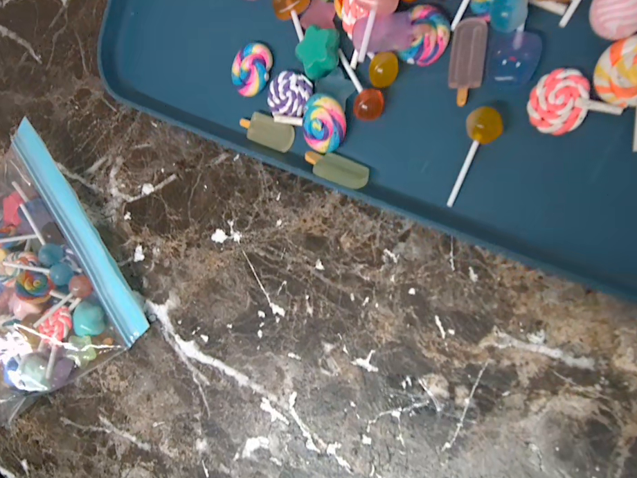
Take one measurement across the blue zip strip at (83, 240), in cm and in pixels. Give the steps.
Physical size ≈ 15.8 cm
Edge pixels: (18, 129), (139, 336)
Size in the image = √((139 − 18)² + (336 − 129)²) = 240 px
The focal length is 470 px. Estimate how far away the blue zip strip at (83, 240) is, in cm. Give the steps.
Distance from the camera = focal length × physical size ÷ size in the image = 470 × 15.8 ÷ 240 = 30.9 cm
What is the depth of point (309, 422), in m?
0.25
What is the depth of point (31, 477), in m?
0.34
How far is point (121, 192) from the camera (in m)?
0.31
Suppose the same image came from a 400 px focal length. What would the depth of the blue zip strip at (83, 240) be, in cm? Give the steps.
Distance from the camera = focal length × physical size ÷ size in the image = 400 × 15.8 ÷ 240 = 26.3 cm
